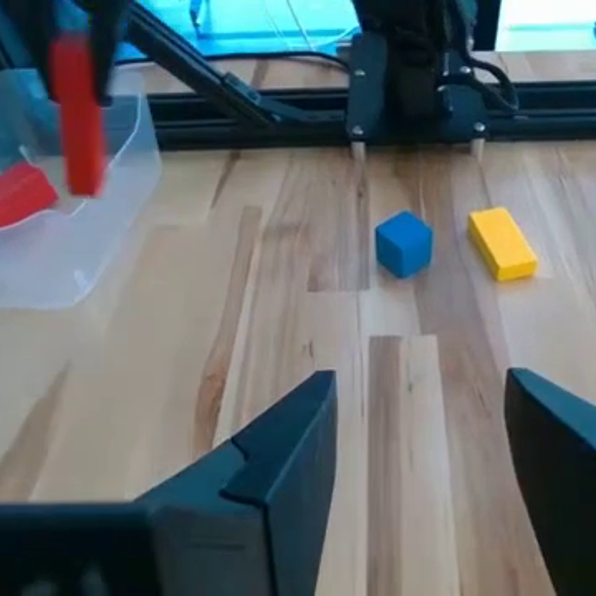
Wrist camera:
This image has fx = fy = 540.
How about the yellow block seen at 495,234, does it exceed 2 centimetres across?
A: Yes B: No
A
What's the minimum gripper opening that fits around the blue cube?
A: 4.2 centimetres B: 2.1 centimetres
A
